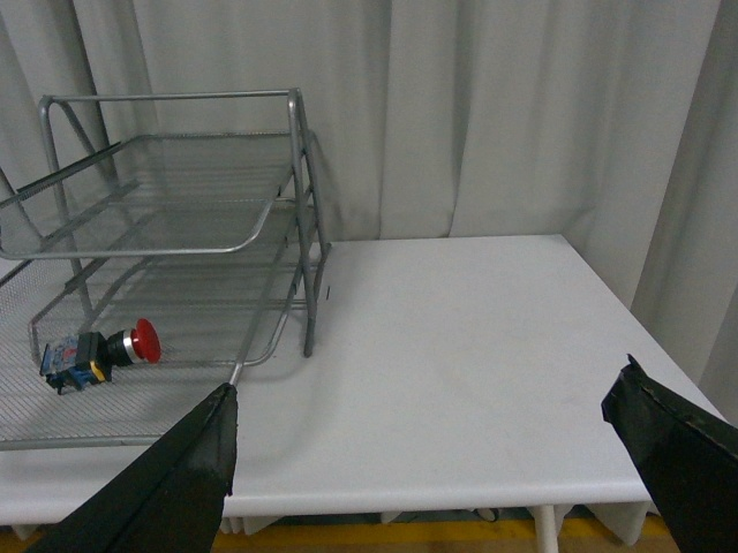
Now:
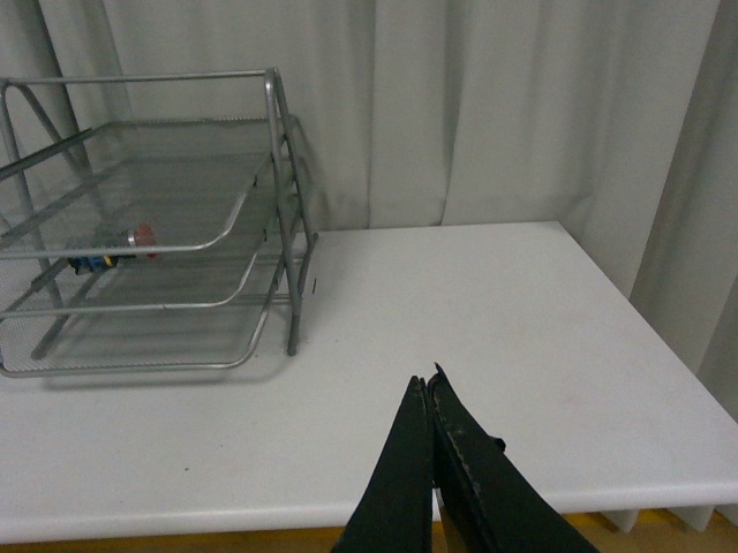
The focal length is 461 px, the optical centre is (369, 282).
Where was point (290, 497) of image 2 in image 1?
[308, 484]
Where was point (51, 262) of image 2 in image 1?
[83, 265]
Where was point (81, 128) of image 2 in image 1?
[111, 141]
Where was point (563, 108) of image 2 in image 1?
[566, 127]
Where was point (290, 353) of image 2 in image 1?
[306, 354]
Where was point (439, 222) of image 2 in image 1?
[447, 234]
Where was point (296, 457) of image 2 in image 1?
[314, 449]
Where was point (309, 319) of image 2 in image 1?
[324, 323]
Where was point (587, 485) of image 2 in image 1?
[587, 478]
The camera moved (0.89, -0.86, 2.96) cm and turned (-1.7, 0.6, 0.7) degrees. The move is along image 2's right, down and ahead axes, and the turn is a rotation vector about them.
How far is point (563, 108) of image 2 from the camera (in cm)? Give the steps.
Match in image 1: (566, 127)
Lens distortion: small
Corrected for the turn = (566, 127) rotated by (1.7, -0.6, -0.7) degrees = (560, 110)
Disparity in x = 560 - 563 = -3 px, too small to triangulate
Depth by eye ≈ 61.5 cm
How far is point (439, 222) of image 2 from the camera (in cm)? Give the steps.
Match in image 1: (447, 234)
Lens distortion: small
Corrected for the turn = (447, 234) rotated by (1.7, -0.6, -0.7) degrees = (442, 219)
Disparity in x = 442 - 439 = 3 px, too small to triangulate
Depth by eye ≈ 71.8 cm
